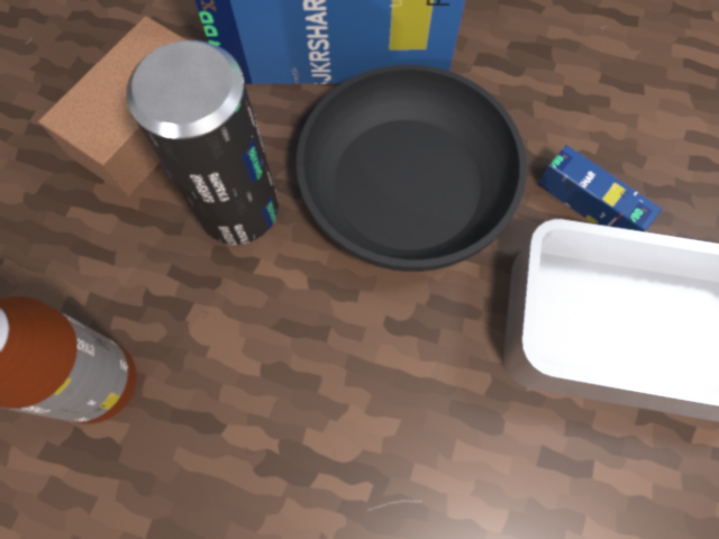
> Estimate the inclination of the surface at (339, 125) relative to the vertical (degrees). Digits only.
42
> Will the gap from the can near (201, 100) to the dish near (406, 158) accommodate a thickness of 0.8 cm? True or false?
True.
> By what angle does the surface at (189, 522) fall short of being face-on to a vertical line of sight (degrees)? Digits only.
0
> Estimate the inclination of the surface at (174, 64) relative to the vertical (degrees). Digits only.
90
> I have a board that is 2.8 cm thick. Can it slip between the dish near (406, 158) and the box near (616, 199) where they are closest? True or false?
False.
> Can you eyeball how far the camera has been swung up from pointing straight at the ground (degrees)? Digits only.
20
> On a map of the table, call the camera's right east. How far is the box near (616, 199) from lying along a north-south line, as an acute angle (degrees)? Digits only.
50
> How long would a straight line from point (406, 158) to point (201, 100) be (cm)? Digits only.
17.3
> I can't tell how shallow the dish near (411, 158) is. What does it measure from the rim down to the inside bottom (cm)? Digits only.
3.1
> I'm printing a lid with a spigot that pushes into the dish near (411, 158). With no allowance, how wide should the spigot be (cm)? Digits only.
13.4
